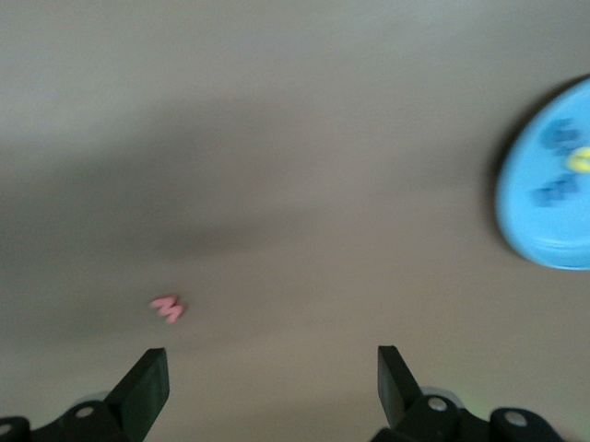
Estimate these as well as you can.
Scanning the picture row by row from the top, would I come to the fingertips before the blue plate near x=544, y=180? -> No.
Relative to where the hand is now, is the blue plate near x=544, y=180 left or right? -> Confirmed: right.
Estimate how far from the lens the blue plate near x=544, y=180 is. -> 34.9 centimetres from the camera.
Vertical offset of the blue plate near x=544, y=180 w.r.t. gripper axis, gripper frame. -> Approximately 8.0 centimetres up.
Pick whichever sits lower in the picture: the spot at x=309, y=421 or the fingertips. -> In the picture, the spot at x=309, y=421 appears lower than the fingertips.
